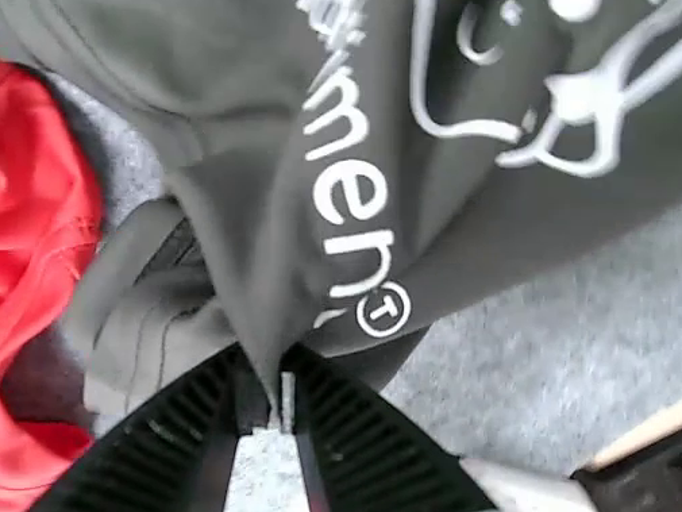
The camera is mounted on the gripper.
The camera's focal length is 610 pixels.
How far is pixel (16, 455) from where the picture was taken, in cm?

21 centimeters.

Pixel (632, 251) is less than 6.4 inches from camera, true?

No.

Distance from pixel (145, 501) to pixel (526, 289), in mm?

175 millimeters.

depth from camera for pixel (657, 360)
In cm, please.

24 centimeters.

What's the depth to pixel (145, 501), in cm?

8 centimeters.

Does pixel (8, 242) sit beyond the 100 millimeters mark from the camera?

Yes.

